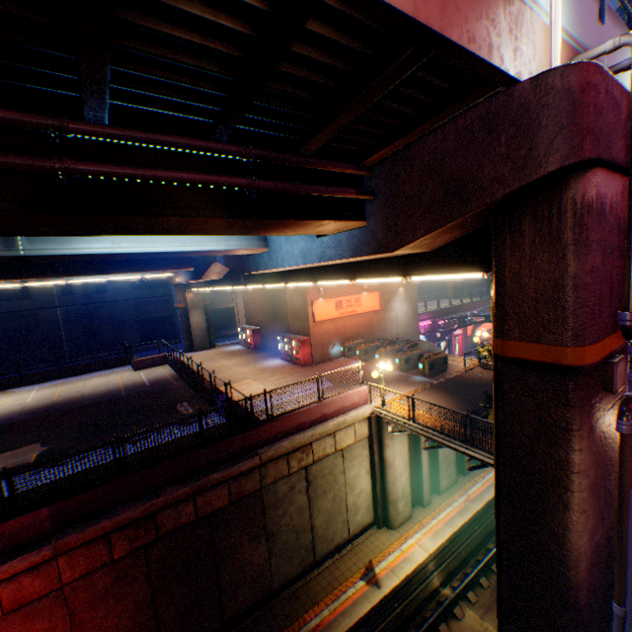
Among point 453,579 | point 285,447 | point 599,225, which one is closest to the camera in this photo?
point 599,225

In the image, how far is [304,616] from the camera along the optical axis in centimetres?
1192

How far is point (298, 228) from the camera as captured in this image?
7879 mm

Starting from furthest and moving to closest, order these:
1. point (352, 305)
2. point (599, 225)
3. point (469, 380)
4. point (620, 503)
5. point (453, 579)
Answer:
point (352, 305) → point (469, 380) → point (453, 579) → point (620, 503) → point (599, 225)

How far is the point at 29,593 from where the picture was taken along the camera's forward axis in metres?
8.34

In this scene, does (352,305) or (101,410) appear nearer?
(101,410)

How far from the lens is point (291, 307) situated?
24.6m

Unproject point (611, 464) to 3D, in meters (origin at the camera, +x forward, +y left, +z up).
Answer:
(6.54, -6.12, -3.08)

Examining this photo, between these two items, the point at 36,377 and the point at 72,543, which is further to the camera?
the point at 36,377

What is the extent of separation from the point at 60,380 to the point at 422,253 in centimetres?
2937

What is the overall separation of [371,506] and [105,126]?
17508mm

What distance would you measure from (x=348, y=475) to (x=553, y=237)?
43.0 feet

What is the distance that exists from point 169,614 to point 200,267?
16410 mm

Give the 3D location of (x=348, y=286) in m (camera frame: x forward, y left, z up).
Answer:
(24.67, -2.51, 2.27)

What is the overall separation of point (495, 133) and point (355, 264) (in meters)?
5.68

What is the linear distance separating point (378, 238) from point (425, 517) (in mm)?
15363

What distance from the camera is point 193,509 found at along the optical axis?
35.0ft

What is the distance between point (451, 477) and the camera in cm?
1820

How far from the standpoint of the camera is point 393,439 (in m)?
15.1

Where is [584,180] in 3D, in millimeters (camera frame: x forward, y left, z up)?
(4871, -4133, 2093)

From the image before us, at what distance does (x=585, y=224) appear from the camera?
16.3 ft

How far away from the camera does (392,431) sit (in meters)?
14.5

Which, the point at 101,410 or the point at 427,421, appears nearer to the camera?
the point at 427,421
